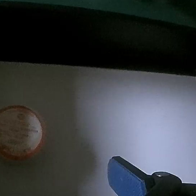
Depth-wise, the matching red-lidded jar @ column 16, row 133 or the white floor @ column 134, row 108: which comes first? Use a full sentence.
=> Measured from the camera, the closer of the matching red-lidded jar @ column 16, row 133 and the white floor @ column 134, row 108 is the matching red-lidded jar.
Which object, point column 151, row 74 or point column 20, row 103, has more distance to the camera? Use a full sentence.
=> Of the two, point column 151, row 74 and point column 20, row 103, the farther is point column 151, row 74.
Is the distance from the camera to point column 176, row 107 greater than the distance to point column 154, row 23?
=> Yes.
How far back from the lens is point column 20, row 85? Use a full sentence.
=> The camera sees point column 20, row 85 at a depth of 21 centimetres.
Compute the depth of point column 13, row 7 in camera coordinates. Use a full sentence.
=> In camera coordinates, point column 13, row 7 has a depth of 17 centimetres.
Depth of point column 154, row 96 from the viewer? Use a full sentence.
=> Seen from the camera, point column 154, row 96 lies at a depth of 25 centimetres.
Give the 3D distance separating point column 176, row 107 and the white floor @ column 134, row 108. Use a full sentence.
=> The real-world distance between point column 176, row 107 and the white floor @ column 134, row 108 is approximately 5 centimetres.
what's the real distance the matching red-lidded jar @ column 16, row 133 to point column 20, row 85
Use a full sentence.
=> The direct distance between the matching red-lidded jar @ column 16, row 133 and point column 20, row 85 works out to 5 centimetres.
